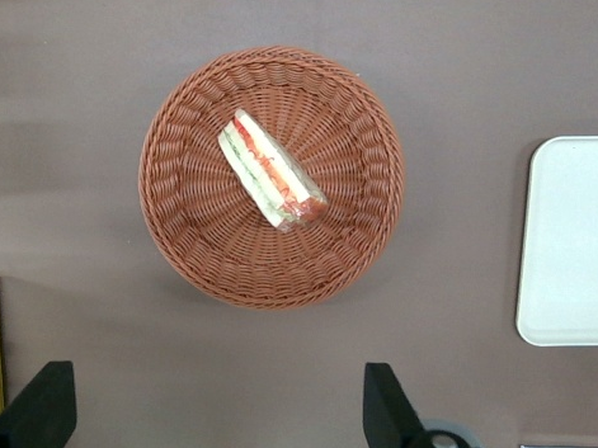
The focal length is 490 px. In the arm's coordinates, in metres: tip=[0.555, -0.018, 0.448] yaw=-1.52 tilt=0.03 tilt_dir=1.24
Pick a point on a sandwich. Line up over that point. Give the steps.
Sandwich: at (273, 169)
Going straight down, the gripper lands at: (258, 198)
Offset right in the picture ≈ 0.019 m
Offset up in the picture ≈ 0.043 m
Picture right, in the arm's axes = (cos(yaw), sin(yaw)) = (cos(-1.52), sin(-1.52)) = (0.051, -0.999)
Picture up, in the arm's axes = (-sin(yaw), cos(yaw)) = (0.999, 0.051)
Move = offset right * picture right + offset up * picture up = 0.019 * (0.051, -0.999) + 0.043 * (0.999, 0.051) = (0.044, -0.017) m
Target = tip + move = (0.555, -0.018) + (0.044, -0.017) = (0.599, -0.035) m
Distance to move = sqrt(0.044^2 + (-0.017)^2) = 0.047 m
Already lined up (within 0.02 m)? 0.047 >= 0.02, so no
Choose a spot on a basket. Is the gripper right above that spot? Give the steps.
Basket: at (183, 239)
Going straight down, the gripper lands at: (258, 198)
Offset right in the picture ≈ -0.088 m
Offset up in the picture ≈ -0.043 m
Picture right, in the arm's axes = (cos(yaw), sin(yaw)) = (cos(-1.52), sin(-1.52)) = (0.051, -0.999)
Picture up, in the arm's axes = (-sin(yaw), cos(yaw)) = (0.999, 0.051)
Move = offset right * picture right + offset up * picture up = -0.088 * (0.051, -0.999) + (-0.043) * (0.999, 0.051) = (-0.047, 0.086) m
Target = tip + move = (0.555, -0.018) + (-0.047, 0.086) = (0.508, 0.068) m
Distance to move = sqrt((-0.047)^2 + 0.086^2) = 0.098 m
Lined up (within 0.02 m)? 0.098 >= 0.02, so no
